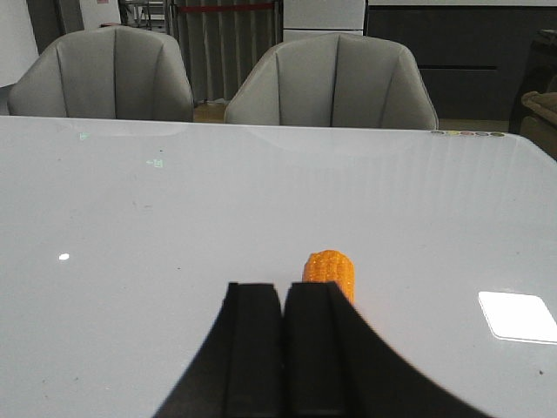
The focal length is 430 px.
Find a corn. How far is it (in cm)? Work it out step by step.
Location: (329, 265)
Edge pixels: (307, 260), (353, 280)
Span in the image = sqrt((353 - 307)**2 + (280 - 260)**2) = 50 px
True span ~ 4.5 cm
Distance from the camera = focal length * true span / span in the image = 430 * 4.5 / 50 = 38.7 cm
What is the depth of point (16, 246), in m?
0.481
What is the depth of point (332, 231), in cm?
51.1
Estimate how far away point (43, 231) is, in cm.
51.0
